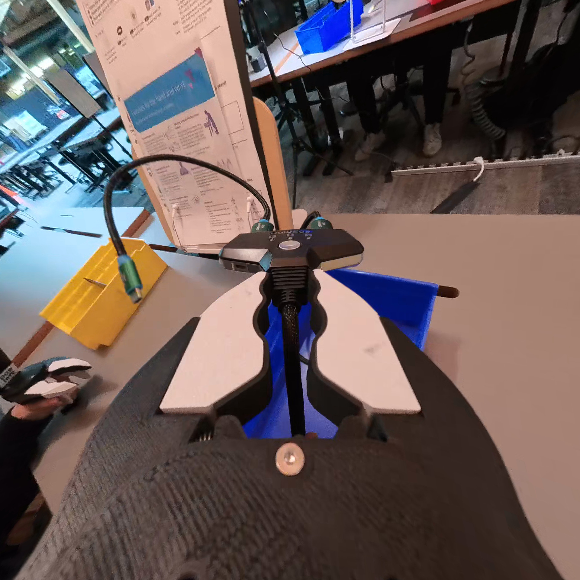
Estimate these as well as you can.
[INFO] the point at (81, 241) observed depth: 107 cm
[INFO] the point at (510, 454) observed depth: 26 cm
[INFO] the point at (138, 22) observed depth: 36 cm
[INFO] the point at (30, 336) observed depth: 78 cm
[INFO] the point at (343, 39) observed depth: 124 cm
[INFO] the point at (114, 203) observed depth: 352 cm
